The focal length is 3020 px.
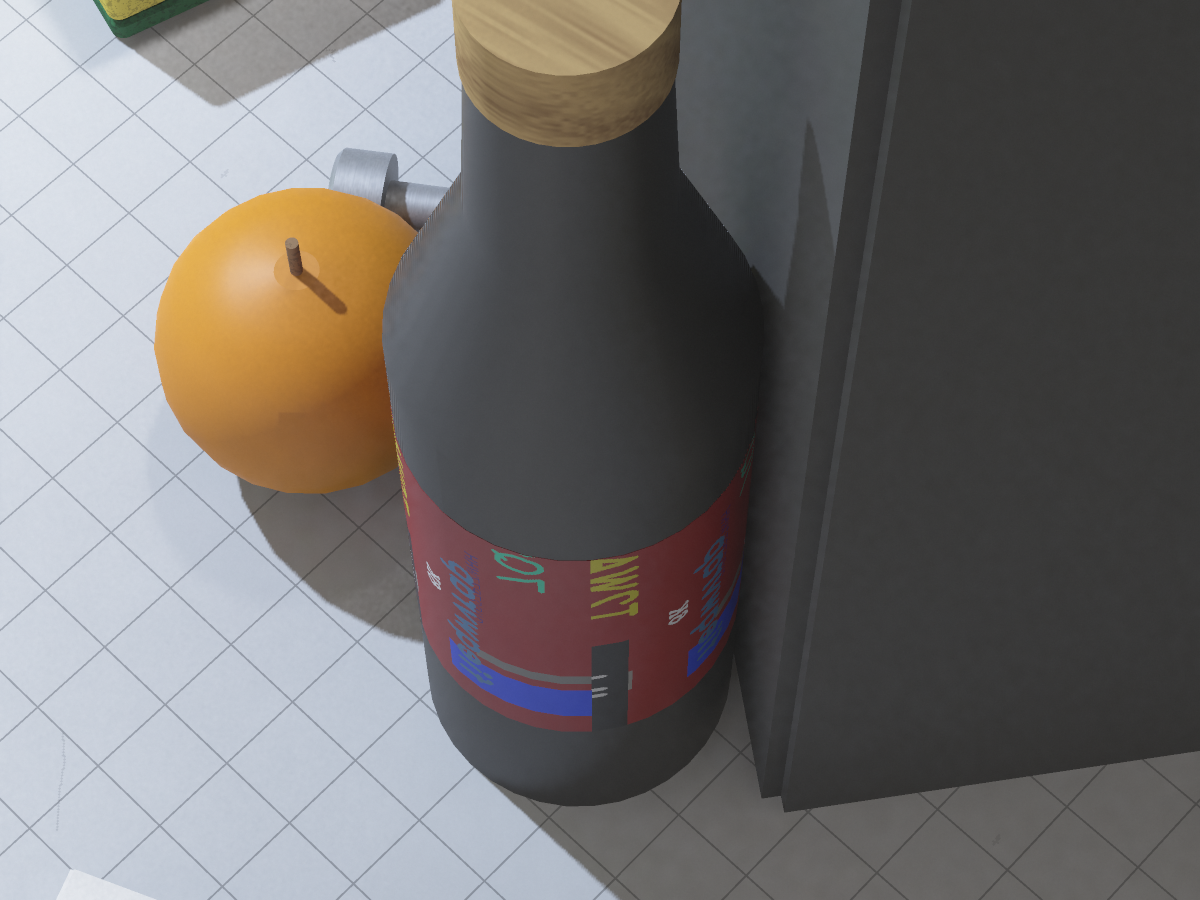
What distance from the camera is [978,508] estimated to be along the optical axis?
1.537ft

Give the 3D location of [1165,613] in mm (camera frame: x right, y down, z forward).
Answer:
(97, 28, 520)

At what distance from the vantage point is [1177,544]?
49.4cm

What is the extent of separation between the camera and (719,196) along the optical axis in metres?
0.52

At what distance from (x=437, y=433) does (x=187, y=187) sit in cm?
20.2

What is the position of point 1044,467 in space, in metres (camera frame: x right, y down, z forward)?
(0.068, 0.003, 0.459)

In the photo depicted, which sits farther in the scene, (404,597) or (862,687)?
(404,597)

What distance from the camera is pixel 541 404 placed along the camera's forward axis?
44.7 cm

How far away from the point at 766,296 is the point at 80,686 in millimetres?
191

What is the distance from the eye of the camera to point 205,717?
0.59 m

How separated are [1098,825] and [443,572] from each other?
0.497ft

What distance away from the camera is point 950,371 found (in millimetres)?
425

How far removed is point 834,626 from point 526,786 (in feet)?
0.33

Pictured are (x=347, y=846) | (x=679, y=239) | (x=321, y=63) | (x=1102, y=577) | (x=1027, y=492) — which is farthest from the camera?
(x=321, y=63)

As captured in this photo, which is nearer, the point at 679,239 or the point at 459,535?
the point at 679,239

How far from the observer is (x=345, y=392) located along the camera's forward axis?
571mm

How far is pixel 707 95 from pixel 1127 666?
12.8 cm

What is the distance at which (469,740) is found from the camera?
57.5 centimetres

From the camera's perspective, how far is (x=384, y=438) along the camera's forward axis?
0.58m

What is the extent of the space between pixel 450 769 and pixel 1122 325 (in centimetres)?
21.1

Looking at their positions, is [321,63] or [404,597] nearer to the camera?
[404,597]

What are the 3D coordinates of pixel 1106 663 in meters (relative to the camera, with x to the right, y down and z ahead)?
(0.090, 0.038, 0.538)

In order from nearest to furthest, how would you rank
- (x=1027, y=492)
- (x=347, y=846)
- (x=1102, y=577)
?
1. (x=1027, y=492)
2. (x=1102, y=577)
3. (x=347, y=846)
